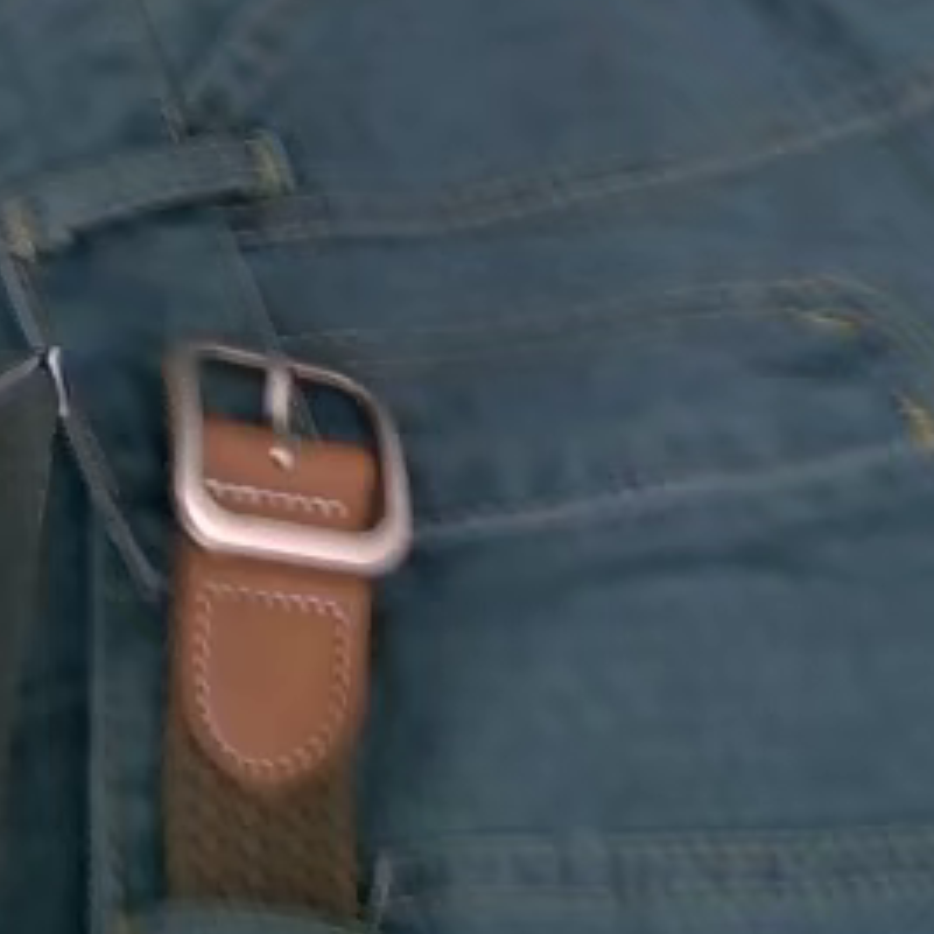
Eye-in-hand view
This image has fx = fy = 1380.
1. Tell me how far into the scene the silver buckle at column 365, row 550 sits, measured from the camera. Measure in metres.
roughly 0.214 metres
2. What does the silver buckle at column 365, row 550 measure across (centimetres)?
roughly 3.8 centimetres
